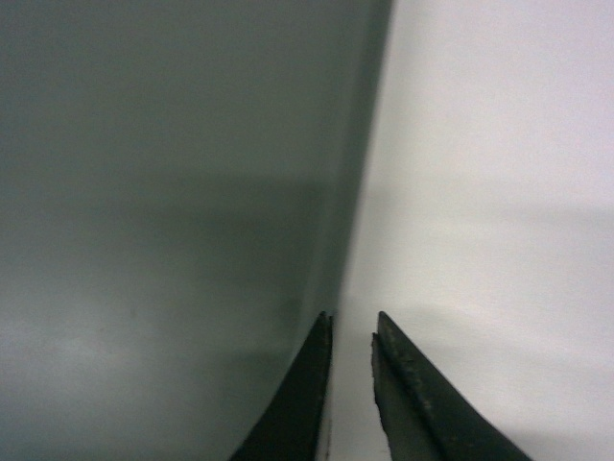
[INFO] lens-to-tray at (174, 192) distance (cm): 13
[INFO] the bench at (498, 192) distance from the tray at (174, 192) (cm): 11
[INFO] distance camera to the bench at (498, 192) (cm): 13
[INFO] the spot at (504, 27) distance to camera (cm): 15
[INFO] farthest of the spot at (67, 188) and the spot at (310, 378): spot at (67, 188)
[INFO] d(the spot at (322, 163), the spot at (310, 378)) (cm): 8
[INFO] the spot at (322, 163) distance from viewpoint (cm): 13
